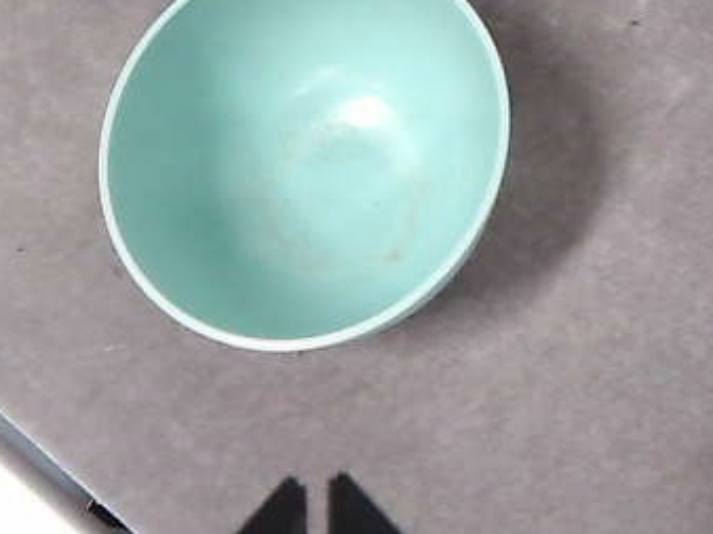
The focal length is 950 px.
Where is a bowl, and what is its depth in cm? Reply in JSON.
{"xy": [306, 146], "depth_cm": 31.9}
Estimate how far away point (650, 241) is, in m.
0.285
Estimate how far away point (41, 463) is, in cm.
32.9
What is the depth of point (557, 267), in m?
0.291
